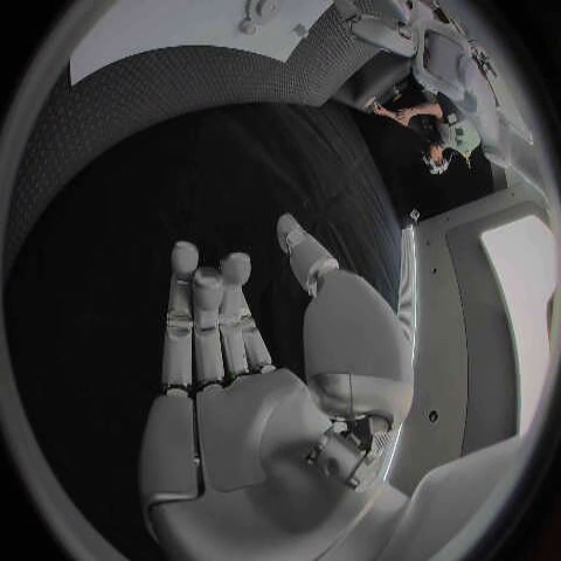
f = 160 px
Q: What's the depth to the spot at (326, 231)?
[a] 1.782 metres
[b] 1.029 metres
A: b
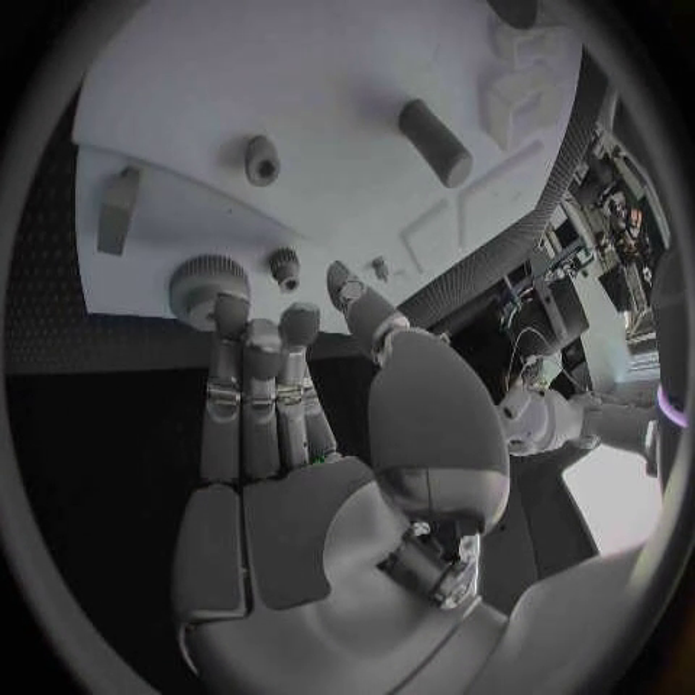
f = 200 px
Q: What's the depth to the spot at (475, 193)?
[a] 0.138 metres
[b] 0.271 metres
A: a
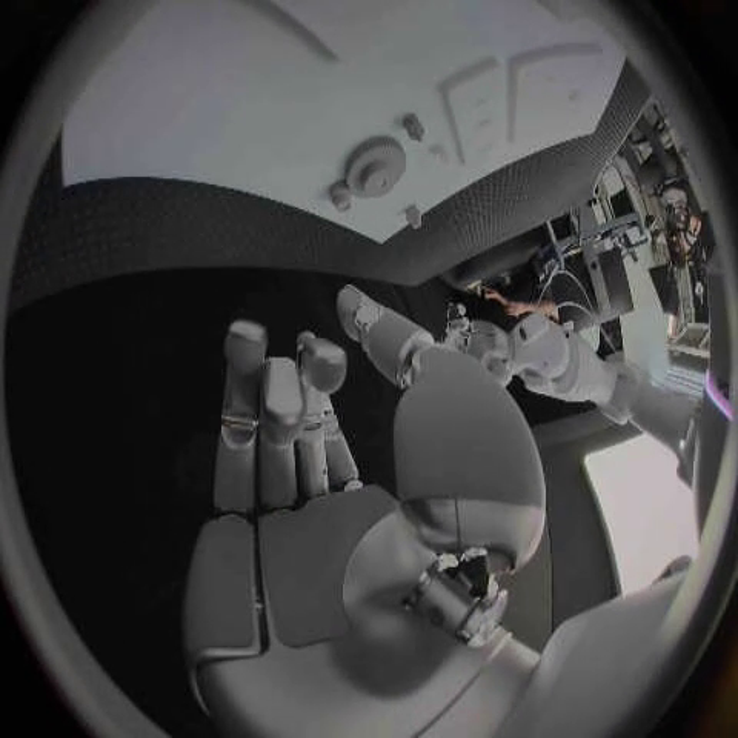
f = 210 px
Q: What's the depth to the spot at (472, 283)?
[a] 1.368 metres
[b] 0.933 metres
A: a
